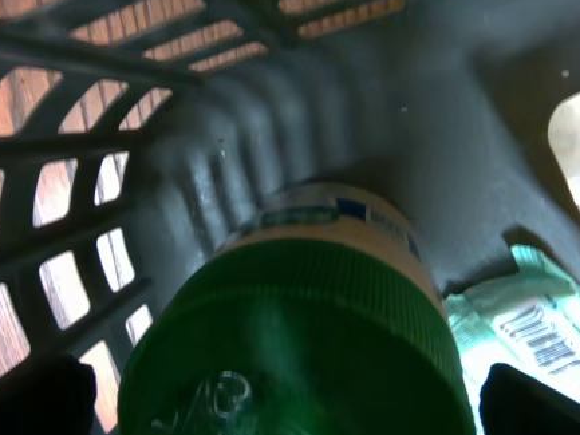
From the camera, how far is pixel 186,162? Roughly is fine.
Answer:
0.15m.
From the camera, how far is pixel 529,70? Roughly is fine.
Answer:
0.12m.
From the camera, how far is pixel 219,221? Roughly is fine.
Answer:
0.16m.
